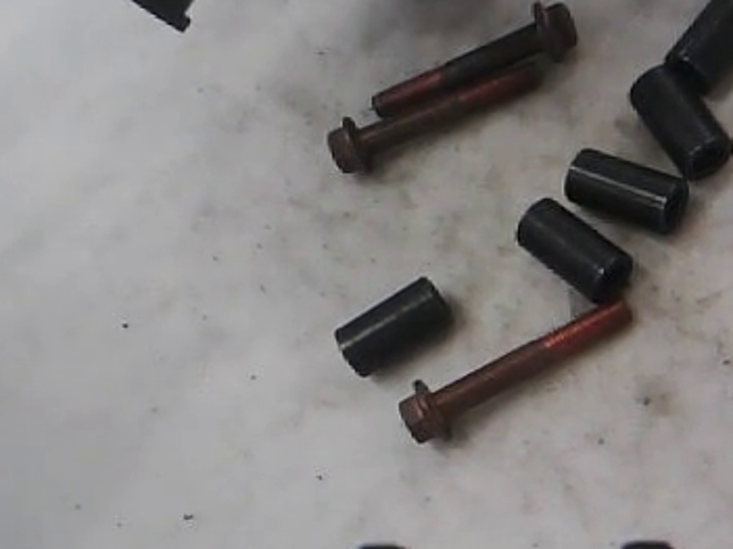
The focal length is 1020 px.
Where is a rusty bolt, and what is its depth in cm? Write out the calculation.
Position in the image: (353, 145)
Endpoints: (332, 152), (536, 88)
Span in pixels = √((536 − 332)² + (152 − 88)²) = 214 px
True span ≈ 7.2 cm
Distance from the camera = focal length × true span ÷ span in pixels = 1020 × 7.2 ÷ 214 = 34.3 cm
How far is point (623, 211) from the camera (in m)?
0.307
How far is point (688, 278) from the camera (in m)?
0.307
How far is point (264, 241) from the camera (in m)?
0.360
